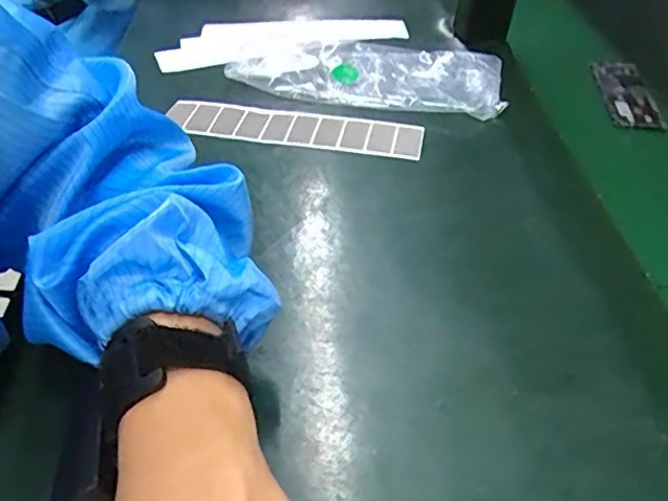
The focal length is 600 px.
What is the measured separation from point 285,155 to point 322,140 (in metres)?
0.038

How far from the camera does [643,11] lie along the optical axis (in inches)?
37.39

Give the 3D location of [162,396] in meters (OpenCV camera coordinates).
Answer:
(-0.063, 0.054, 0.219)

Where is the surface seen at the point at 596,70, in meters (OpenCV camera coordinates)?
(0.263, -0.180, 0.598)

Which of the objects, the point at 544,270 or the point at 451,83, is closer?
the point at 544,270

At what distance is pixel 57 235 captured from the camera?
0.267 metres

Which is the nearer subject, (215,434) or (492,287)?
(215,434)

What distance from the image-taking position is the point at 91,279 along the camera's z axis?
10.07 inches

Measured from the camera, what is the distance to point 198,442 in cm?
21.1

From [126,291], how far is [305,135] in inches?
10.67

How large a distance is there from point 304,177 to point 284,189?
0.74 inches

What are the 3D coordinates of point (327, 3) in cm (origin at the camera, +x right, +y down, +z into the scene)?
(-0.8, -32.0, 77.3)

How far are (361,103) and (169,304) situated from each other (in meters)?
0.325

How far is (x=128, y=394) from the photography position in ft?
0.735

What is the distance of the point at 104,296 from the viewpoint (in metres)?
0.254

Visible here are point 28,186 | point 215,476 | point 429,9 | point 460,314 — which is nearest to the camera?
point 215,476

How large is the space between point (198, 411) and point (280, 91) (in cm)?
37.4

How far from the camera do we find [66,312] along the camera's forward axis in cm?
27.0

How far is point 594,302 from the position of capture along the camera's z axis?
37.4cm

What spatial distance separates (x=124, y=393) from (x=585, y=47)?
0.577 meters

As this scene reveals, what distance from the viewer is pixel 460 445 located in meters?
0.298

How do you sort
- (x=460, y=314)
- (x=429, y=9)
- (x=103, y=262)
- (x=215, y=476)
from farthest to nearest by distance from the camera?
(x=429, y=9), (x=460, y=314), (x=103, y=262), (x=215, y=476)
